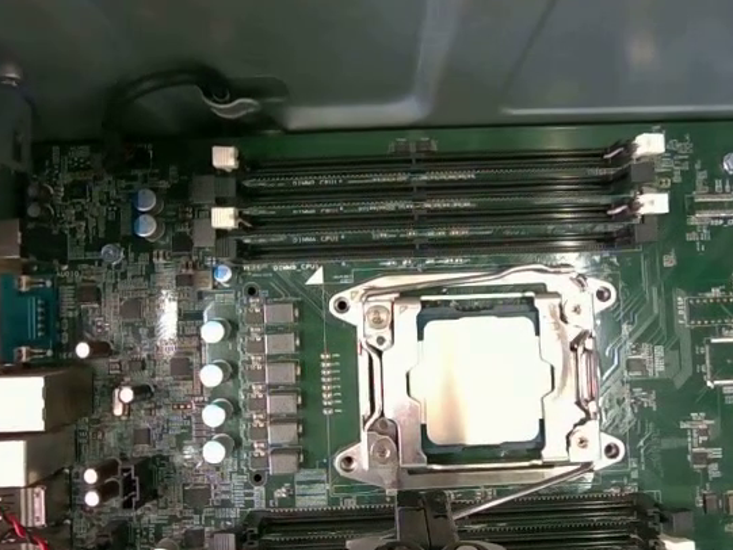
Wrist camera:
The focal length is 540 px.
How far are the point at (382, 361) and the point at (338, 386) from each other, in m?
0.019 m

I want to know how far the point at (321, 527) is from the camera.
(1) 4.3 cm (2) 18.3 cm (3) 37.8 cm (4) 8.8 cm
2

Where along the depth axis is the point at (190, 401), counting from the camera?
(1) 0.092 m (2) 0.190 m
2

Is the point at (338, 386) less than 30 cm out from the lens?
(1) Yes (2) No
1

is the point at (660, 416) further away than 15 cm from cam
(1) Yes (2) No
1

